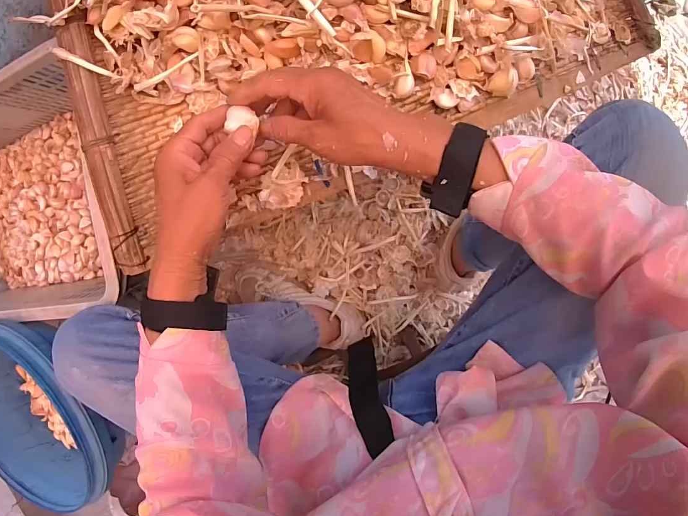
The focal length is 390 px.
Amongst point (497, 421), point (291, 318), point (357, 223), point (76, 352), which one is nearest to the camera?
point (497, 421)

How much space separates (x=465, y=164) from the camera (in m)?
0.242

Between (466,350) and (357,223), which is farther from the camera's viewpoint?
(357,223)

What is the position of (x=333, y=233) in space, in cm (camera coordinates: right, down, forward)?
(-1.6, -3.9, 61.2)

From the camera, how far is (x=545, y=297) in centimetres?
31.2

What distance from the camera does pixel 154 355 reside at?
246mm

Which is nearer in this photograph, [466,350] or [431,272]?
[466,350]

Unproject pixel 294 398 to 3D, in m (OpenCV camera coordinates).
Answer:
(-0.046, 0.142, 0.373)

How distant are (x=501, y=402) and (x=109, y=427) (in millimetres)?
464

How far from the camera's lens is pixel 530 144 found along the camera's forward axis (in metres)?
0.242

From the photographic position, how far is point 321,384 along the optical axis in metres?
0.390

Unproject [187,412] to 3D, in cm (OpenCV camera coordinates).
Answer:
(-11.2, 11.8, 25.5)

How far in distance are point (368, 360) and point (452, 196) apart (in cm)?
22.9

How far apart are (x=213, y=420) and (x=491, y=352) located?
24.7 cm

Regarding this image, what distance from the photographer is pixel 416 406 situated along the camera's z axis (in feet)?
1.104

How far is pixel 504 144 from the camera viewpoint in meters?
0.241

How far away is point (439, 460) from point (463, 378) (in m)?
0.088

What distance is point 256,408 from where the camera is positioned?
37.2 centimetres

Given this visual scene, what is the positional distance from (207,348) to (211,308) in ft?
0.100

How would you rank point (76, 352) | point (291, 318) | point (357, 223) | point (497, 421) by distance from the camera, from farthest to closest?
1. point (357, 223)
2. point (291, 318)
3. point (76, 352)
4. point (497, 421)

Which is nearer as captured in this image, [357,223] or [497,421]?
[497,421]

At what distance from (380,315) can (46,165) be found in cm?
67.2

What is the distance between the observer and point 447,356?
0.360m
